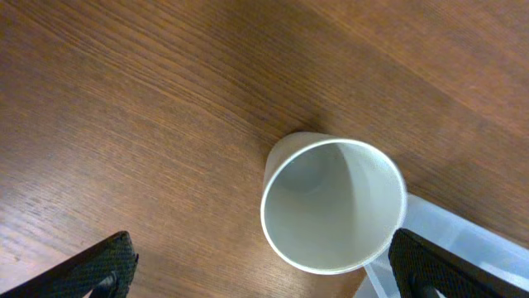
the cream-white cup left-right offset:
0.051 meters to the right
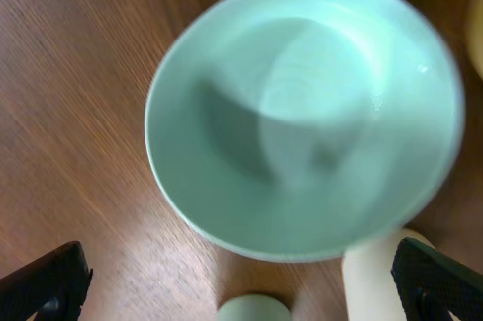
the green cup at column 304, row 119 left-right offset:
0.032 meters to the right
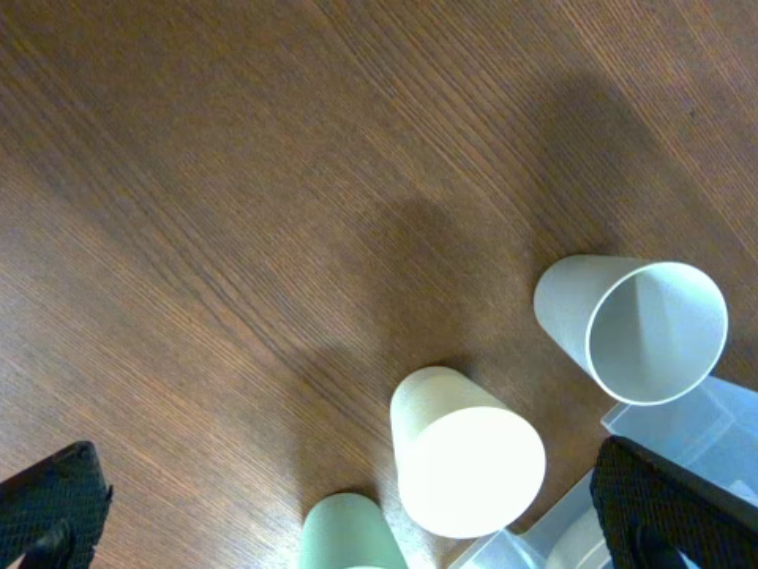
the green cup at column 348, row 539 left-right offset:
0.004 meters to the left
